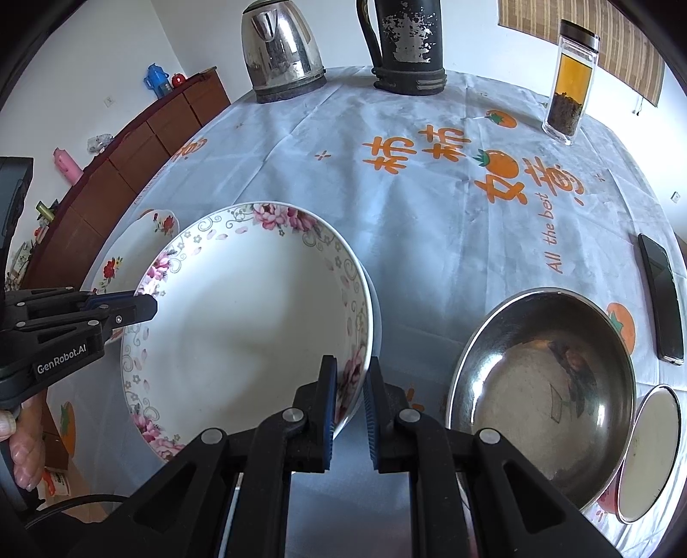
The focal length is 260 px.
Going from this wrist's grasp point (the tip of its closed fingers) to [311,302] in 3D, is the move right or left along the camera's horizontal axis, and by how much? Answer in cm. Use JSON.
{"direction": "left", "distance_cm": 2.2}

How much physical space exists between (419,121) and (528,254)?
239 mm

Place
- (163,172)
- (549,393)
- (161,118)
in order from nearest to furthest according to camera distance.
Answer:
1. (549,393)
2. (163,172)
3. (161,118)

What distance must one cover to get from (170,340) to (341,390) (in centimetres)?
13.4

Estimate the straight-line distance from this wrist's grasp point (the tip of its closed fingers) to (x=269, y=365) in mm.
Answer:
53

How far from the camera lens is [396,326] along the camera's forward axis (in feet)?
0.584

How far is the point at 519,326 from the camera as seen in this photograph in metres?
0.119

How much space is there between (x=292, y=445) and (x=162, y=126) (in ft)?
7.374

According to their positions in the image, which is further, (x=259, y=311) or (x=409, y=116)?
(x=409, y=116)

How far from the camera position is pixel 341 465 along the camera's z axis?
0.142 m

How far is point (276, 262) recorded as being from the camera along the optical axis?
0.174 metres

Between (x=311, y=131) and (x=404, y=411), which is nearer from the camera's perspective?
(x=404, y=411)

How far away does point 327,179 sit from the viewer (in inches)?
10.17

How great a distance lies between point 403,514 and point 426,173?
0.294 m

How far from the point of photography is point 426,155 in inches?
10.12

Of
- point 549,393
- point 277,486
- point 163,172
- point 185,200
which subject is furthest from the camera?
point 163,172

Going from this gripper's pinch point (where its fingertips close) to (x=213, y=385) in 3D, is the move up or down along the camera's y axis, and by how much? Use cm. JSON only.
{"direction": "down", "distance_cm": 2.3}

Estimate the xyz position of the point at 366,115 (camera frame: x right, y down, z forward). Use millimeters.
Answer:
(29, -264, 320)

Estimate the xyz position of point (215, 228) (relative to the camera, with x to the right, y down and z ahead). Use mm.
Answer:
(-95, -49, 171)

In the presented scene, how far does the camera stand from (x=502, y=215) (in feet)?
0.680

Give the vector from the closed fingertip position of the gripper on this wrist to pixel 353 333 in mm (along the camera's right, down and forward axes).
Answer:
(3, -17, 2)

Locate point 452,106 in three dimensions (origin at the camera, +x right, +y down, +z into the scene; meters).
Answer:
(0.169, -0.302, 0.315)

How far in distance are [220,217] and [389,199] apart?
0.488 ft

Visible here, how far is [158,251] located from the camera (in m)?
0.254

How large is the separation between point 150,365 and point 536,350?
0.826 ft

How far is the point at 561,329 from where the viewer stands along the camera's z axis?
11.2 centimetres

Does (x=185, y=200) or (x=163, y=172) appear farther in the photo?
(x=163, y=172)
